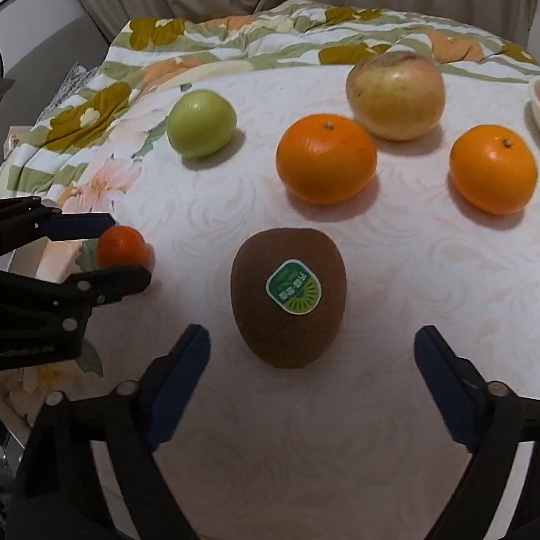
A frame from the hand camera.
Q1. If the photo were a map with north at the top, would the green apple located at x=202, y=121 be south of the brown kiwi?
A) yes
B) no
A1. B

Q2. In a re-render with exponential distance fog, which would show stronger contrast, the brown kiwi or the green apple?
A) the brown kiwi
B) the green apple
A2. A

Q3. With fake shallow focus locked on the nearest part of the scene, which of the green apple or the brown kiwi would look crisper?
A) the green apple
B) the brown kiwi
A3. B

Q4. Seen from the camera, does reaching the green apple from its right put the hand between the brown kiwi and the green apple?
A) yes
B) no
A4. A

Q5. If this photo were rotated a quarter turn clockwise, would the green apple end up below or above the small orange fruit located at x=326, y=157?
A) below
B) above
A5. B

